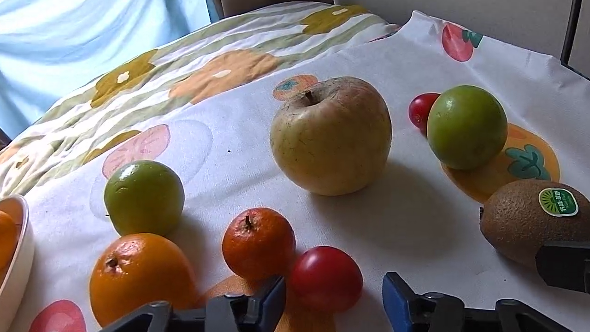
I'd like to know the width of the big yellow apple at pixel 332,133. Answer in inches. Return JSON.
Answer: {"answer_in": 2.7}
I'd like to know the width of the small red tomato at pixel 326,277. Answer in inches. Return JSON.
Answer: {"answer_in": 1.3}
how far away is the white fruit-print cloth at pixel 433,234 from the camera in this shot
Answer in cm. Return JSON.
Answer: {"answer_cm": 18.3}
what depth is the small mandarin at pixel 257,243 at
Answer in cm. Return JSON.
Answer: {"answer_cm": 16.5}
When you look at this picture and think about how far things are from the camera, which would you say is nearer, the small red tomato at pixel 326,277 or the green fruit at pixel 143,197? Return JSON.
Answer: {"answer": "small red tomato"}
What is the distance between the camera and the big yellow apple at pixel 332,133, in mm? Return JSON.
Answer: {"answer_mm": 174}
